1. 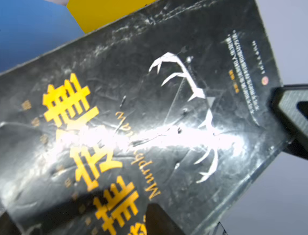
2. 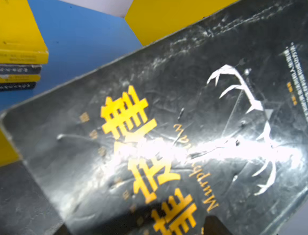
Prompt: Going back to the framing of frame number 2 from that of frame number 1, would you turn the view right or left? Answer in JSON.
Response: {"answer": "left"}

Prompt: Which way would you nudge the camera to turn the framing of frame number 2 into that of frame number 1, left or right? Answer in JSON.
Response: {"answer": "right"}

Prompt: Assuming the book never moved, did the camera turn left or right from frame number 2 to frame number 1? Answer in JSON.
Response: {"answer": "right"}

